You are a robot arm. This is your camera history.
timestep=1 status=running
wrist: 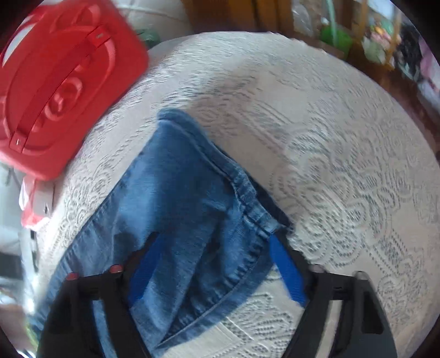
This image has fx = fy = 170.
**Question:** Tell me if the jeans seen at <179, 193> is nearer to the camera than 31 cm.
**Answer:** yes

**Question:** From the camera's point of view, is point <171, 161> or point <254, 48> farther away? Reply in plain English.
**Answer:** Comparing point <254, 48> with point <171, 161>, the object at greater depth is point <254, 48>.

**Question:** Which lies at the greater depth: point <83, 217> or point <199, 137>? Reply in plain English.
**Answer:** Between point <83, 217> and point <199, 137>, the more distant from the lens is point <83, 217>.

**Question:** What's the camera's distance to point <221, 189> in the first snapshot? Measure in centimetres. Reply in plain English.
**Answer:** From where the picture was taken, point <221, 189> in the first snapshot is about 13.2 cm away.

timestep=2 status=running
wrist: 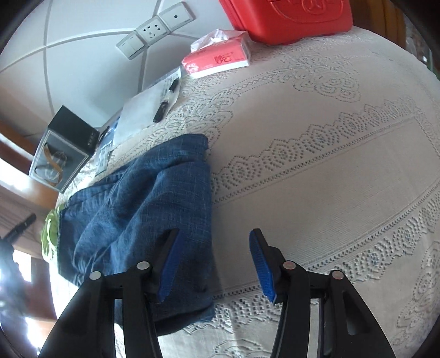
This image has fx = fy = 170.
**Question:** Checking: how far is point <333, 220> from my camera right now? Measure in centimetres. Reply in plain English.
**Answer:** Point <333, 220> is at a depth of 11.2 cm.

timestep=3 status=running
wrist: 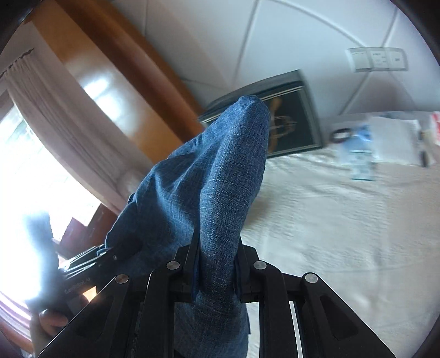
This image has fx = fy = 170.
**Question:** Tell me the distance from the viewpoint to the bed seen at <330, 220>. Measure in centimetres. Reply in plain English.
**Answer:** The photo places the bed seen at <330, 220> at a depth of 24.0 cm.

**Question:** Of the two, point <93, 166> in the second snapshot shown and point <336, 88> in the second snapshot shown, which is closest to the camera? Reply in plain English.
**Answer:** Of point <93, 166> in the second snapshot shown and point <336, 88> in the second snapshot shown, the shallower in depth is point <336, 88> in the second snapshot shown.

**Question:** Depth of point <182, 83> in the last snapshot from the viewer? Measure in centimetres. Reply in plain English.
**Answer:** The photo places point <182, 83> in the last snapshot at a depth of 55.1 cm.

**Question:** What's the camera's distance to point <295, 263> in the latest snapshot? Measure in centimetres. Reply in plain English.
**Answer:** Point <295, 263> in the latest snapshot appears at a camera distance of 23.5 cm.

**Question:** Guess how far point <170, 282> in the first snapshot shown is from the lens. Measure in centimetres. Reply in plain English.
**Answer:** Point <170, 282> in the first snapshot shown lies at roughly 11.5 cm from the camera.

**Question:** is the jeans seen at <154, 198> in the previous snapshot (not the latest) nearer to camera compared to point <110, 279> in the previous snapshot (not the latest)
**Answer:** no

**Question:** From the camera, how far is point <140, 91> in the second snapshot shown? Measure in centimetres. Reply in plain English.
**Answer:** The distance between the lens and point <140, 91> in the second snapshot shown is 50.8 cm.

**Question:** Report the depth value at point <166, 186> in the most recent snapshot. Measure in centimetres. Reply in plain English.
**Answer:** Looking through the camera, point <166, 186> in the most recent snapshot is about 17.6 cm away.

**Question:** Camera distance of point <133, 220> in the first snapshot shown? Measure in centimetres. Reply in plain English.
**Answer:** Along the camera's viewing axis, point <133, 220> in the first snapshot shown is 13.7 cm out.

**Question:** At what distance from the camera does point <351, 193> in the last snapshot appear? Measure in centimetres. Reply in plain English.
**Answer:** From the lens, point <351, 193> in the last snapshot is about 23.8 cm away.

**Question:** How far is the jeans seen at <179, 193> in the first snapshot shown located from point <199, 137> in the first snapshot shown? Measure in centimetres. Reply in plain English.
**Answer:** The straight-line distance between the jeans seen at <179, 193> in the first snapshot shown and point <199, 137> in the first snapshot shown is 5.0 cm.

